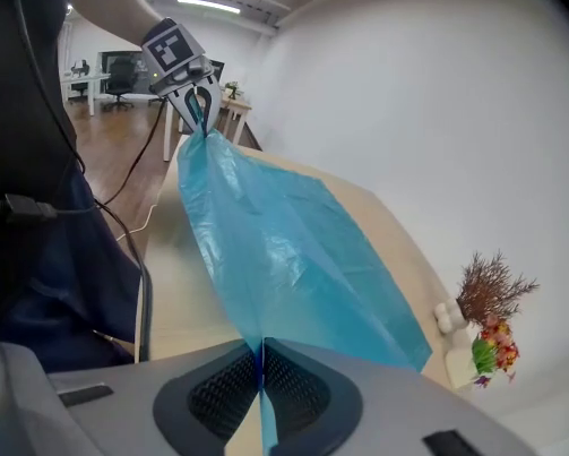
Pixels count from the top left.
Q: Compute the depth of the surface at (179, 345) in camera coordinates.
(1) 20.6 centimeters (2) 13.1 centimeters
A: 2
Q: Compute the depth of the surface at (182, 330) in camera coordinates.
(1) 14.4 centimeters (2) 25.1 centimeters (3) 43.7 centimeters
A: 1
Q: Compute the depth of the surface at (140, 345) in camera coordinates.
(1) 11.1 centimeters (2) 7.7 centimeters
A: 1
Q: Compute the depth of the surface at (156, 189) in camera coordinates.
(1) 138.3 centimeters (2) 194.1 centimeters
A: 1
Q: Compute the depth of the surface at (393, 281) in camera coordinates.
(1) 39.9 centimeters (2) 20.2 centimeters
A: 1
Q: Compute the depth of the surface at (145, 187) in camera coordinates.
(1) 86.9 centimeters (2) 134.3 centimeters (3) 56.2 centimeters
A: 2
